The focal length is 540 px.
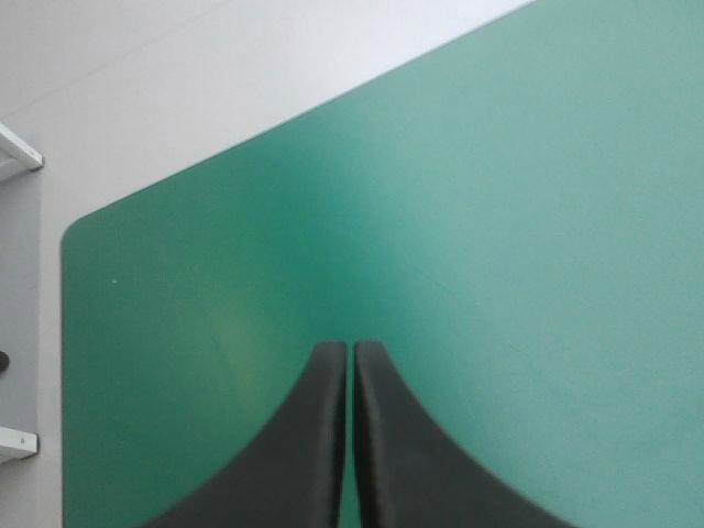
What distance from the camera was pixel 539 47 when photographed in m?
0.622

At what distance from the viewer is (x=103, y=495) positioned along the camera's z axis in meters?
0.524

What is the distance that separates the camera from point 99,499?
523mm

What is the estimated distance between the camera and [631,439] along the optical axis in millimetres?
418

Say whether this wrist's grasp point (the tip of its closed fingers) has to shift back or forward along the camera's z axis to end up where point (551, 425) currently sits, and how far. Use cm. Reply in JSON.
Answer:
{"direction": "forward", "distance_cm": 31.9}

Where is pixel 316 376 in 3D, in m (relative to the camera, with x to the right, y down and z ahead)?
(-0.006, 0.025, 0.098)

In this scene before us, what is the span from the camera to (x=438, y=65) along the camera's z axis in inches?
25.94

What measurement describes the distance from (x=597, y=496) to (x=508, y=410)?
0.085 m

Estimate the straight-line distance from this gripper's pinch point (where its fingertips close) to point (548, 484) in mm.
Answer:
372

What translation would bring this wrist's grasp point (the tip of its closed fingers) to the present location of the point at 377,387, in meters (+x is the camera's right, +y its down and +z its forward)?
(0.004, -0.005, -0.026)

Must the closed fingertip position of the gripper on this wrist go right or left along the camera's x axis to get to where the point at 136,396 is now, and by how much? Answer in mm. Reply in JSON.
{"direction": "left", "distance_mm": 219}

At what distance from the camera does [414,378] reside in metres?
0.489

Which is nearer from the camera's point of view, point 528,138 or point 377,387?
point 377,387

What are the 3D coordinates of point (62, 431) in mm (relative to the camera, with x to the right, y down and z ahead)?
(-297, 203, 573)

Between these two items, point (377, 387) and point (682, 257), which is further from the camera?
point (682, 257)

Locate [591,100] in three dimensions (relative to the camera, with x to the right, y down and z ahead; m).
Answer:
(0.252, -0.141, 0.568)

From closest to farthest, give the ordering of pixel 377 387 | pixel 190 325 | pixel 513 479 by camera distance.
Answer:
pixel 377 387 → pixel 513 479 → pixel 190 325

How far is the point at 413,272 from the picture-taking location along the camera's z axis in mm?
539

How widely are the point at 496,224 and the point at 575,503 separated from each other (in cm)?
24.7

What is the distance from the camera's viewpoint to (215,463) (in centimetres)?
50.6

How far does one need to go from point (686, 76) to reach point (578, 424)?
36.2cm

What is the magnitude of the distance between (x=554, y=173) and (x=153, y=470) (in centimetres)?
48.4

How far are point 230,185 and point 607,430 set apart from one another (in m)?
0.474

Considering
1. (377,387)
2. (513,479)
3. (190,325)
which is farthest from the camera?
(190,325)

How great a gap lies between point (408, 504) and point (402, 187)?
0.538 metres

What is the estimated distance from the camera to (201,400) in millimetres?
541

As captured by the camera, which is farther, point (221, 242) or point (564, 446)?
point (221, 242)
